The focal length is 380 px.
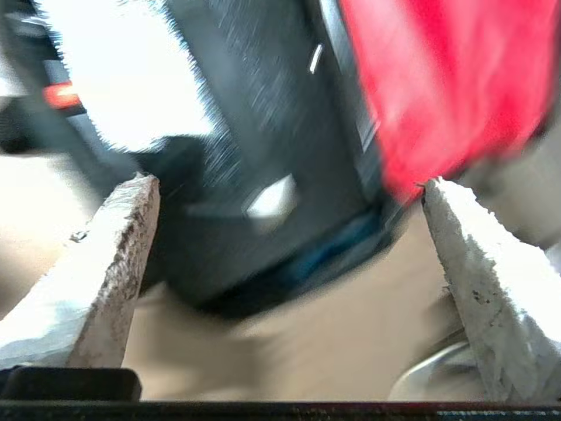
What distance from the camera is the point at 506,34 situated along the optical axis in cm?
29.9

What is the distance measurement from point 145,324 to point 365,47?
37.2 cm

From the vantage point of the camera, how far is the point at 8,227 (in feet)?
1.202

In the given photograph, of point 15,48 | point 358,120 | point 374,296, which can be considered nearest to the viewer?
point 15,48

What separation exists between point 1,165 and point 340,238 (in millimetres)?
335

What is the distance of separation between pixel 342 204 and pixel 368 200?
0.022 m

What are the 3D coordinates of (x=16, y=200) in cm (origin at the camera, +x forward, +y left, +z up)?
(36.5, 26.8, 1.0)

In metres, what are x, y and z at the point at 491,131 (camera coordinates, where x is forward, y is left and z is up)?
(0.345, -0.187, 0.070)

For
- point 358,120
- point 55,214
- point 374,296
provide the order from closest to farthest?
point 358,120 < point 55,214 < point 374,296

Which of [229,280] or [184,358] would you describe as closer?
[229,280]

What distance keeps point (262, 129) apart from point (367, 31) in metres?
0.118

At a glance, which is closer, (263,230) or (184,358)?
(263,230)

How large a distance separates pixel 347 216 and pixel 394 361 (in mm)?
375

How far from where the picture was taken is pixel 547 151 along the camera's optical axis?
416 mm

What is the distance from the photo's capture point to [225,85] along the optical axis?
0.247 meters

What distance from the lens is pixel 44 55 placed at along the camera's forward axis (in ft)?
0.732

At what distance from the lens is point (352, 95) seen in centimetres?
27.5

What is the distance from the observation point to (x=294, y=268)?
0.967 feet

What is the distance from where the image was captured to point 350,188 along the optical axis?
29.3 cm

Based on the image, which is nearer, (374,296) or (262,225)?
(262,225)

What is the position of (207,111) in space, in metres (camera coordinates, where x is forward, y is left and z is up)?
(0.249, 0.049, 0.066)

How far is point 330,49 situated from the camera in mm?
261

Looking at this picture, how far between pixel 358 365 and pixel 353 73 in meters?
0.433
